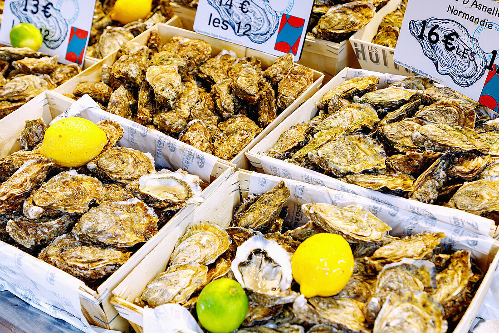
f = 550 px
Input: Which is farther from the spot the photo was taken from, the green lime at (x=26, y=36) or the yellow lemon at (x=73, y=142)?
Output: the green lime
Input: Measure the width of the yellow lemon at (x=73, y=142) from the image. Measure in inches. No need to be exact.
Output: 2 in
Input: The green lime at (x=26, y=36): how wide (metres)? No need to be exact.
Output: 0.05 m
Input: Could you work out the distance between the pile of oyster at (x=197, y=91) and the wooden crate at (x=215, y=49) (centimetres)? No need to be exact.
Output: 14 cm
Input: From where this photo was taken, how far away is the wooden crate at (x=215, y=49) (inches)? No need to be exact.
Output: 35 in
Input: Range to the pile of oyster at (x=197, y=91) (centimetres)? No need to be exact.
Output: 78 cm
